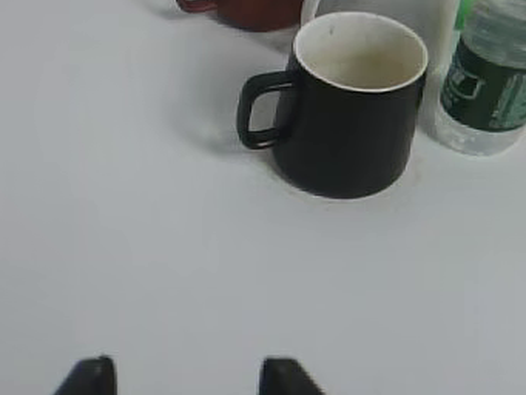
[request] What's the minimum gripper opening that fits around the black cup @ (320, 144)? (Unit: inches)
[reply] Roughly 4 in.
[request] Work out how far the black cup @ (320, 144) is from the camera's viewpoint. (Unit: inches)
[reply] Roughly 18 in.
